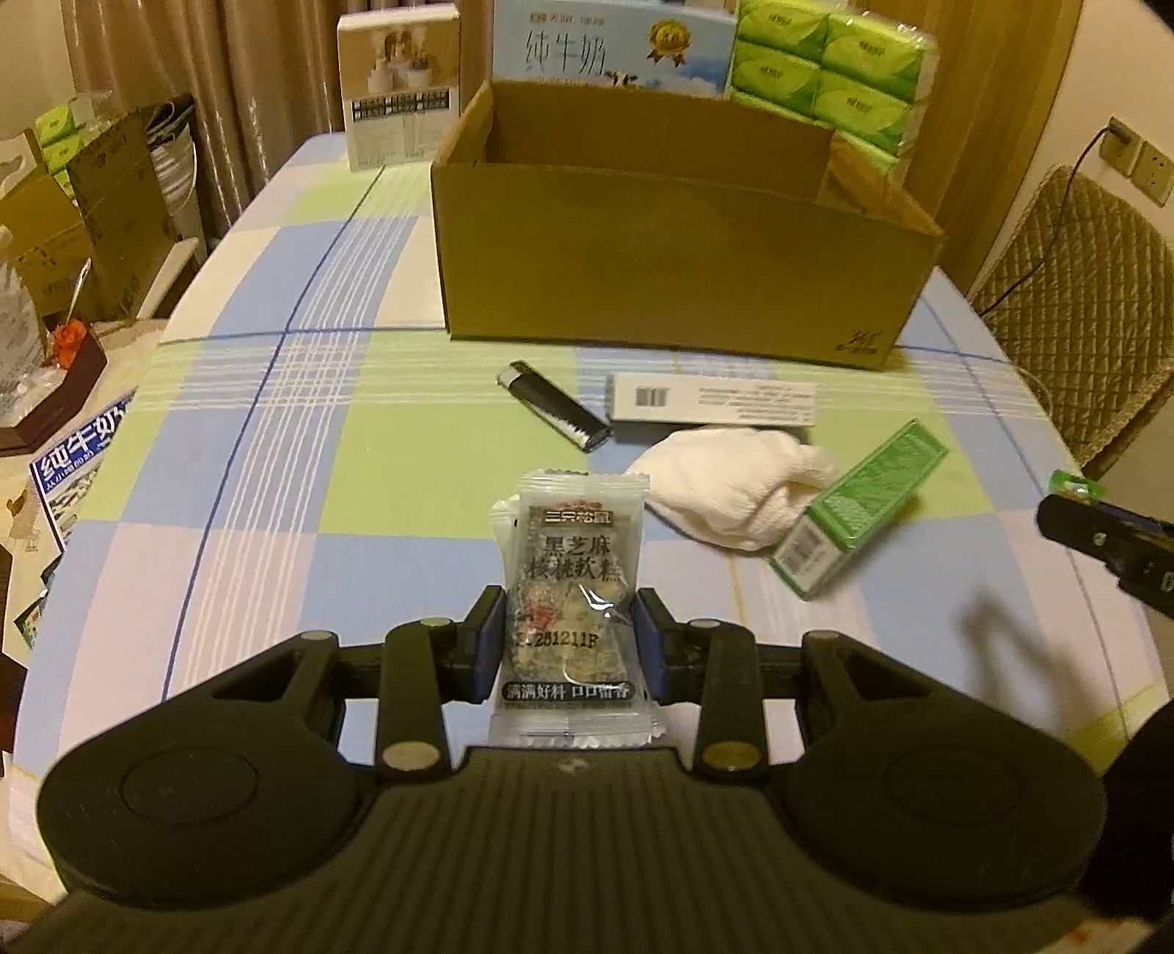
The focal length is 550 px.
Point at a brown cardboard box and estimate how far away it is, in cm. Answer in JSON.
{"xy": [593, 213], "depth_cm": 29.1}
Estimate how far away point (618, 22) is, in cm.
45.5
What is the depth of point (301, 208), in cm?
48.3
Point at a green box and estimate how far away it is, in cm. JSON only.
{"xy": [870, 494], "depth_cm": 24.0}
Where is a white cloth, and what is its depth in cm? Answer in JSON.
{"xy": [731, 488], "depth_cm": 25.3}
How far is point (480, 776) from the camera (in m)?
0.057
